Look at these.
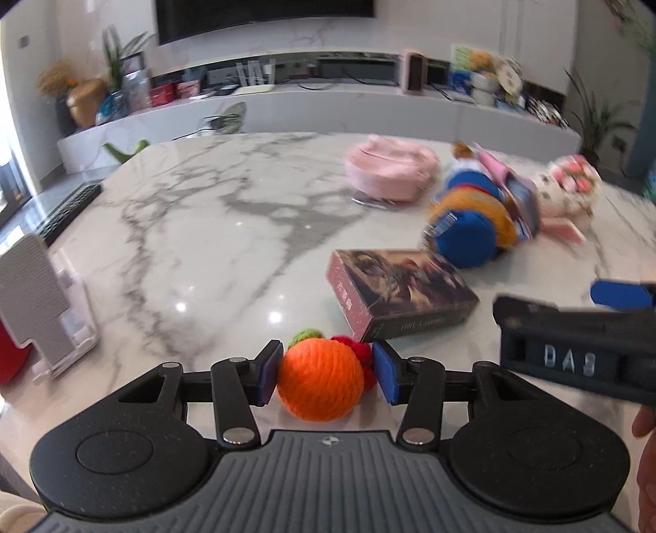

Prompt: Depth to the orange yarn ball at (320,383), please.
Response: 11.7 centimetres

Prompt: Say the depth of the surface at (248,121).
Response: 138.5 centimetres

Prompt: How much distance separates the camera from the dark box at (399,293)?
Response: 17.4 centimetres

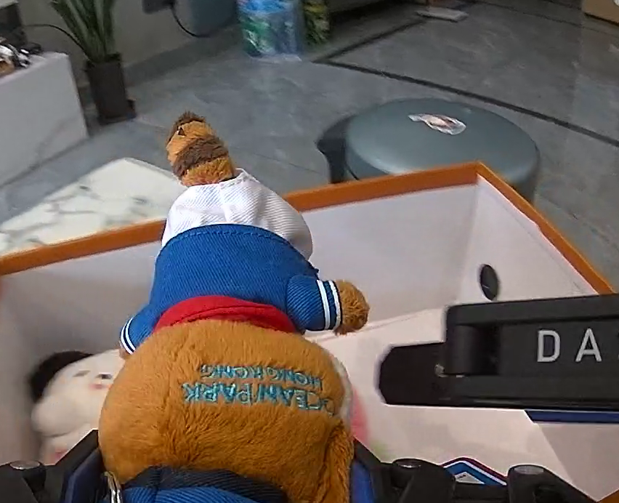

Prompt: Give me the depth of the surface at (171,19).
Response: 211.6 centimetres

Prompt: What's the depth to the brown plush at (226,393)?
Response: 10.3 centimetres

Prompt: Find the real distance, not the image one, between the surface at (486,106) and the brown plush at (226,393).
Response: 192.5 centimetres

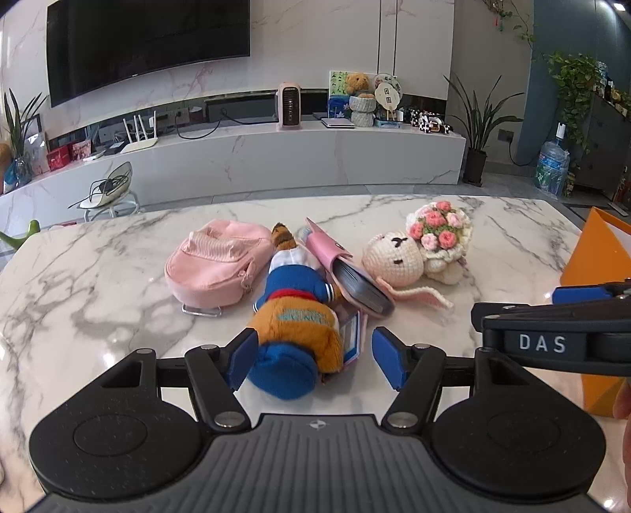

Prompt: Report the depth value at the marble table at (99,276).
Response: 30.4 centimetres

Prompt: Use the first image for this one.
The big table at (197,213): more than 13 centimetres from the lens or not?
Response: Yes

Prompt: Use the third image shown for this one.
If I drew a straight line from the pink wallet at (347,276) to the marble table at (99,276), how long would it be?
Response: 31.5 centimetres

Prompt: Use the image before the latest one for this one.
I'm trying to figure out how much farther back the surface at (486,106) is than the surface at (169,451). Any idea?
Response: 172.8 centimetres

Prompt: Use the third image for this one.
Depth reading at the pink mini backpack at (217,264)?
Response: 26.4 centimetres

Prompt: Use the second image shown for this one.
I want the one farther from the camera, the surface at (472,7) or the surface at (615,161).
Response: The surface at (472,7)

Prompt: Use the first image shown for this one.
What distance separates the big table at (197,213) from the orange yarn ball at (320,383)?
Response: 26.3 centimetres

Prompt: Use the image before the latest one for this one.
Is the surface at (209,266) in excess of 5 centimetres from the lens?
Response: Yes

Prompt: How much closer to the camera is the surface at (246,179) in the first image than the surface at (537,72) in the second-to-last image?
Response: 183.3 centimetres

